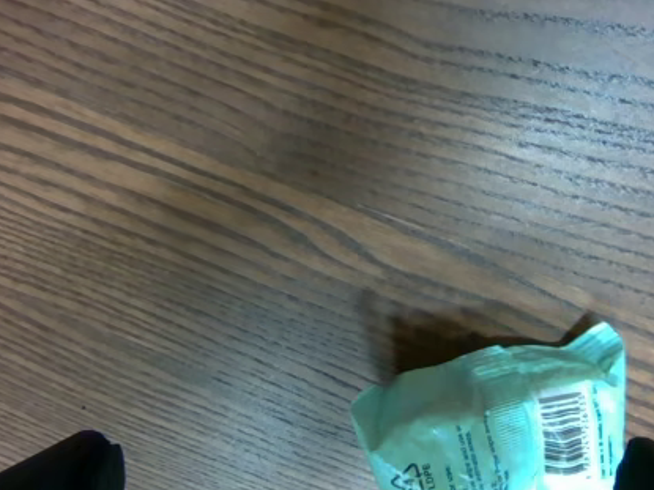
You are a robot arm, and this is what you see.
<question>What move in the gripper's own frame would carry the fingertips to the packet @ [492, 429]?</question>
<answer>Right 4.0cm; down 3.4cm; forward 4.6cm.</answer>
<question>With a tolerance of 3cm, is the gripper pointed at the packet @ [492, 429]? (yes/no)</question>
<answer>No.</answer>
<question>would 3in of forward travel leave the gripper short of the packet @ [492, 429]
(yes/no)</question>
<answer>No.</answer>
